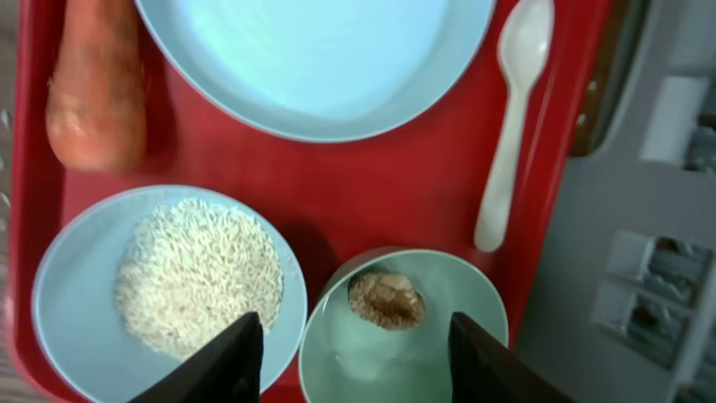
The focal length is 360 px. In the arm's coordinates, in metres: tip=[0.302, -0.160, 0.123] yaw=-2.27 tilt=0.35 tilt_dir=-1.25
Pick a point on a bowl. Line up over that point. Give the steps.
Bowl: at (103, 359)
Spot straight below the gripper: (316, 224)
Gap right in the image ≈ -0.112 m
Gap up in the image ≈ -0.063 m
Image right, in the arm's axes = (cos(yaw), sin(yaw)) = (cos(-2.27), sin(-2.27)) = (-0.644, -0.765)
Image up, in the arm's axes = (-sin(yaw), cos(yaw)) = (0.765, -0.644)
Move = gap right × image right + gap up × image up = -0.112 × (-0.644, -0.765) + (-0.063) × (0.765, -0.644) = (0.024, 0.126) m
Goal = tip + move = (0.302, -0.160) + (0.024, 0.126) = (0.326, -0.034) m
Length of the move = √(0.024² + 0.126²) = 0.128 m
Lined up before the move (within 0.02 m)? 0.128 ≥ 0.02, so no
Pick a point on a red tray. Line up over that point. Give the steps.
Red tray: at (384, 190)
Spot straight below the gripper: (316, 224)
Gap right in the image ≈ 0.042 m
Gap up in the image ≈ 0.020 m
Image right, in the arm's axes = (cos(yaw), sin(yaw)) = (cos(-2.27), sin(-2.27)) = (-0.644, -0.765)
Image up, in the arm's axes = (-sin(yaw), cos(yaw)) = (0.765, -0.644)
Move = gap right × image right + gap up × image up = 0.042 × (-0.644, -0.765) + 0.020 × (0.765, -0.644) = (-0.012, -0.045) m
Goal = tip + move = (0.302, -0.160) + (-0.012, -0.045) = (0.290, -0.205) m
Length of the move = √((-0.012)² + (-0.045)²) = 0.047 m
Lined up before the move (within 0.02 m)? 0.047 ≥ 0.02, so no
